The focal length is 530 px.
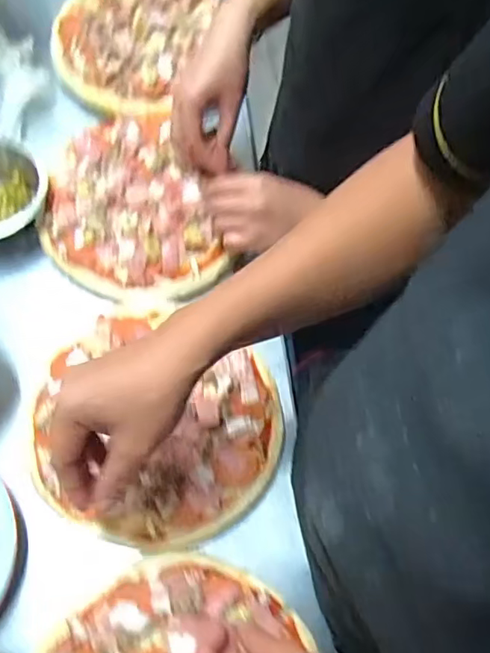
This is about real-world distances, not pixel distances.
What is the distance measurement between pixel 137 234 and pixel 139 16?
1.113 feet

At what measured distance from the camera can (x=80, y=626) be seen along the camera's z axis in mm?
394

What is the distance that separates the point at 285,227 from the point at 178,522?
0.308m

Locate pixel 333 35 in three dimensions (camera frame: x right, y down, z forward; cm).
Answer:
(6.8, -23.2, 51.6)

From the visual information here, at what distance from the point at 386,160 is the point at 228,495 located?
292 millimetres

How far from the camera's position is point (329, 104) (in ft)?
1.811

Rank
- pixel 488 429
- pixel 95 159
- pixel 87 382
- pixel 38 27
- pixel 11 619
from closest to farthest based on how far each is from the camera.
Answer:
pixel 488 429, pixel 87 382, pixel 11 619, pixel 95 159, pixel 38 27

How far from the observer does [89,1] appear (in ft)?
2.532

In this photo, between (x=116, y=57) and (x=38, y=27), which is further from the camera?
(x=38, y=27)

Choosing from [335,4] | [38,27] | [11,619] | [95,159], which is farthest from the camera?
[38,27]

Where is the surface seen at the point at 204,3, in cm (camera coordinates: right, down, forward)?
(-6.1, -40.4, 79.7)

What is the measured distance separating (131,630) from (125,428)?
0.193m

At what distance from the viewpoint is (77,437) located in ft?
1.146

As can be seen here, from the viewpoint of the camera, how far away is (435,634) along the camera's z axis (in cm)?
22.9

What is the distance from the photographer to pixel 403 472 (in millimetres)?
253

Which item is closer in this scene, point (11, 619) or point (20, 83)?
point (11, 619)

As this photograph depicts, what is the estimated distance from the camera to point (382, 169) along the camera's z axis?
0.395m

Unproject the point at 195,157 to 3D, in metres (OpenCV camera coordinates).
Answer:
(-0.058, -0.170, 0.619)

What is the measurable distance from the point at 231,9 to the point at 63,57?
0.241m

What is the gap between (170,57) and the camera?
2.379ft

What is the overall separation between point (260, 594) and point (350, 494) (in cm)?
19.5

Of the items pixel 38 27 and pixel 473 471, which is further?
pixel 38 27

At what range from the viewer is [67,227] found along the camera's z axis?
59.9cm
